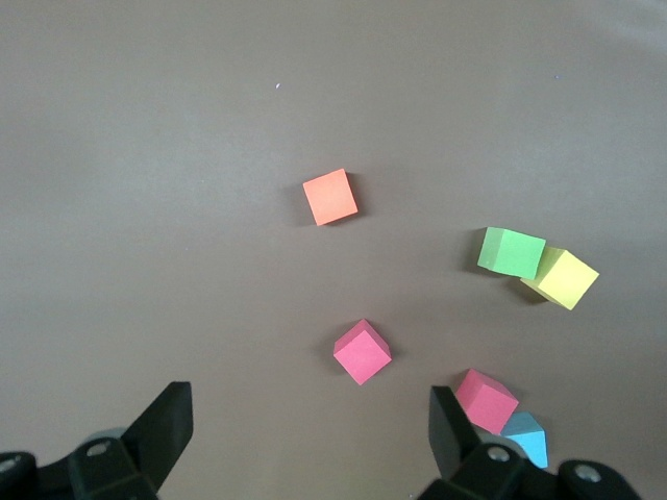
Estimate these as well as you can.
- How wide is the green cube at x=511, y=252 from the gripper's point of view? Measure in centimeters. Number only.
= 7.8
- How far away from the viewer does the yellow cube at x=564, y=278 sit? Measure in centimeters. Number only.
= 55.3
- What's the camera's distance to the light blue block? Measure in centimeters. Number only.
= 59.7
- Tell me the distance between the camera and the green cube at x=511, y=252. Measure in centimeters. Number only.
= 55.2
